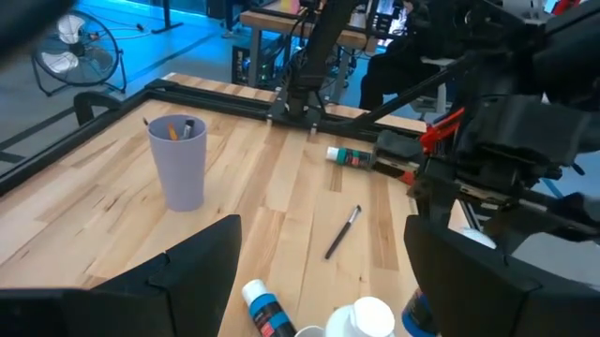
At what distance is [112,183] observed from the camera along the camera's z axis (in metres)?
0.490

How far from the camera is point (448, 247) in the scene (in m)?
0.082

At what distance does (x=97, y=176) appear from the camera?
1.632ft

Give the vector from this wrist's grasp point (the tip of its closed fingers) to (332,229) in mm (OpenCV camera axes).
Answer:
(38, 73, 368)

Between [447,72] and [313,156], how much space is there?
1.053 feet

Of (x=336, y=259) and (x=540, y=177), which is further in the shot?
(x=336, y=259)

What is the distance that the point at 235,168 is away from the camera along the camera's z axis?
1.881 ft

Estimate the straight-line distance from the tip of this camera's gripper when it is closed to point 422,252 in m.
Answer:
0.032

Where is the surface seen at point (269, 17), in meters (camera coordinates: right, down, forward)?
(-0.203, -0.964, 1.886)

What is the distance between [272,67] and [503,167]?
253.1 cm

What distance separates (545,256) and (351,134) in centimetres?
176.5

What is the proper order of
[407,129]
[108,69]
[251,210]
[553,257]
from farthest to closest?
[108,69] → [553,257] → [407,129] → [251,210]

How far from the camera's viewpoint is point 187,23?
14.899ft

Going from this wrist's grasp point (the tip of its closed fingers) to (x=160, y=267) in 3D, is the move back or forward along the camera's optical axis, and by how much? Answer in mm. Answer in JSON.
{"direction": "back", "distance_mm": 44}

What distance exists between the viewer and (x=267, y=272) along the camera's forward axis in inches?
15.60

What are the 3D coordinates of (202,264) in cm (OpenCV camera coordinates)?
(-2.3, 2.2, 7.0)

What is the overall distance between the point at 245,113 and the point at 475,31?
1.842 ft

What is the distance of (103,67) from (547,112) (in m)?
3.100

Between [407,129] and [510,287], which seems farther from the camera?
[407,129]

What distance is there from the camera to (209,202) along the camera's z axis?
1.599ft

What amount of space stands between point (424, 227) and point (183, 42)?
4.358 m

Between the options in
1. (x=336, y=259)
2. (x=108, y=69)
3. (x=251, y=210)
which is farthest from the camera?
(x=108, y=69)

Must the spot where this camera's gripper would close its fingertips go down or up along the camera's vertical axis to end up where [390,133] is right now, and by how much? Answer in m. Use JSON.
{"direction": "up", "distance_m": 0.050}

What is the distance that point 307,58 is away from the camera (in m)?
0.609

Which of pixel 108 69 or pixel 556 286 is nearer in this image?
pixel 556 286

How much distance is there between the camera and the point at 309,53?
1.964 feet

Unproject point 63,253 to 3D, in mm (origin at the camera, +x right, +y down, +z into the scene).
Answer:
(-298, 102, 375)
